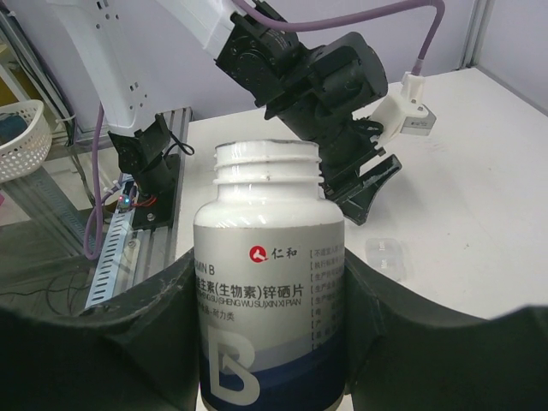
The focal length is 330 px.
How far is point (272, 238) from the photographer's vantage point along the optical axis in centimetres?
9.1

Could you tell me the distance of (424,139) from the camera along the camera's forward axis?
62.5cm

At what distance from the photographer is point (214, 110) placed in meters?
0.88

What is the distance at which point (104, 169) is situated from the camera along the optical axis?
0.77 metres

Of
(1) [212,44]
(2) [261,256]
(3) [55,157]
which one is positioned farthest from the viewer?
(3) [55,157]

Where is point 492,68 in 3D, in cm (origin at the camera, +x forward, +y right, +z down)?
(78.9, 52.0, -33.2)

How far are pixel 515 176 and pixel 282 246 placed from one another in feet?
1.91

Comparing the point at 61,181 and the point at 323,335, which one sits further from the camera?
the point at 61,181

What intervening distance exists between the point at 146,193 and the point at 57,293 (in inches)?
10.68

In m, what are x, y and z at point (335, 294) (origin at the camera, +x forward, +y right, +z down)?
(0.102, 0.018, 0.026)

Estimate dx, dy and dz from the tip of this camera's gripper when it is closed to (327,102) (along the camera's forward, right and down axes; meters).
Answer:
(0.197, 0.056, -0.127)

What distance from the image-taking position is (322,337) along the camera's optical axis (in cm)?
9.7

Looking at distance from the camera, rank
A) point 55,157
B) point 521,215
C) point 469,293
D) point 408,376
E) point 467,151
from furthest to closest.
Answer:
point 55,157, point 467,151, point 521,215, point 469,293, point 408,376

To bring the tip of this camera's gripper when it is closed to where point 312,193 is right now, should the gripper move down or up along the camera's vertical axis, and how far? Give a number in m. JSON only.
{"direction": "up", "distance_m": 0.022}

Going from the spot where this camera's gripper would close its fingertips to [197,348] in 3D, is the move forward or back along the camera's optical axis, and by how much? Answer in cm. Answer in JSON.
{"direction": "back", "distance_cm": 3.7}

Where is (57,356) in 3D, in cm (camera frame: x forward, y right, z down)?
(4.6, -3.0, 2.1)

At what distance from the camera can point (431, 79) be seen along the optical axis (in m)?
0.79

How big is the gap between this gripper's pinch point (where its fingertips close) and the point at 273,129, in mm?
603

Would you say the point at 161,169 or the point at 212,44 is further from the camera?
the point at 161,169

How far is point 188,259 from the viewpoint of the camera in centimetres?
11.6

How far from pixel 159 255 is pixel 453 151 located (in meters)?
0.53

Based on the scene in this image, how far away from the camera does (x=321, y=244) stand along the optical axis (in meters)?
0.10

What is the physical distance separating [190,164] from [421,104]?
449 mm

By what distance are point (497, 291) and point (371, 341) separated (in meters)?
0.40

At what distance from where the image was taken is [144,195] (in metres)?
0.60
